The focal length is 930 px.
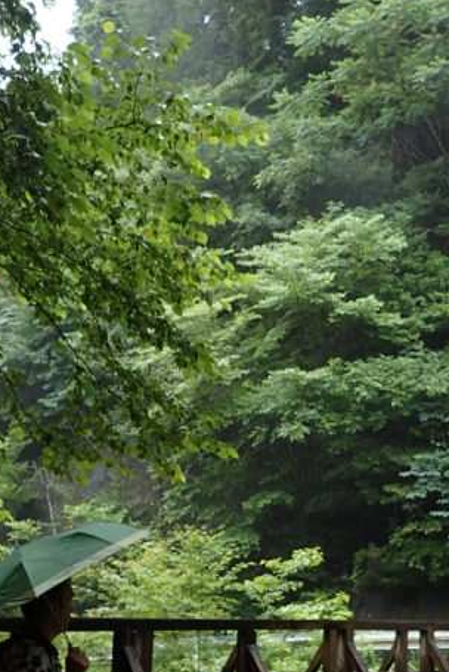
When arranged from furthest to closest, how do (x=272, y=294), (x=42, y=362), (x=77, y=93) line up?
(x=42, y=362), (x=272, y=294), (x=77, y=93)

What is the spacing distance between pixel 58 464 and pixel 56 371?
19642mm

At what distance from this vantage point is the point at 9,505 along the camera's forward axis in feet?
88.8

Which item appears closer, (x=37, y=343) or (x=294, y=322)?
(x=294, y=322)

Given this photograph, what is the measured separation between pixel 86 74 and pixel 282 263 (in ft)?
49.4

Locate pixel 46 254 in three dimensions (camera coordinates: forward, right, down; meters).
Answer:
(5.34, -0.98, -0.44)

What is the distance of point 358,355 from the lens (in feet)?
70.7

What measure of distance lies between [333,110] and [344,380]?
982cm

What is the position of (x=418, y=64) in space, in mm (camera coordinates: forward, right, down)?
(22910, 4736, -6553)

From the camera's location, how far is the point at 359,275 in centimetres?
2110

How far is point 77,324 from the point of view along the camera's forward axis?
217 inches

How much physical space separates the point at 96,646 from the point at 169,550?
5.82 ft

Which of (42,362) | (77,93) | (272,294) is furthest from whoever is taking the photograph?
(42,362)

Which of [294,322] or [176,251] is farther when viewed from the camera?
[294,322]

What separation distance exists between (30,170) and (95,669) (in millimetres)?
8514

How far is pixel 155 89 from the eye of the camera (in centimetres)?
546

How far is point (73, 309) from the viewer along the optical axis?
5647 mm

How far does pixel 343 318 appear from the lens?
20568 millimetres

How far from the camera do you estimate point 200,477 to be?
2234cm

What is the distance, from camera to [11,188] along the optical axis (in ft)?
16.9

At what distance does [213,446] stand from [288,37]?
21.1 metres

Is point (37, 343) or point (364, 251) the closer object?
point (364, 251)

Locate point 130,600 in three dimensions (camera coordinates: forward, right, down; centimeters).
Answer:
(1250, -127, 359)
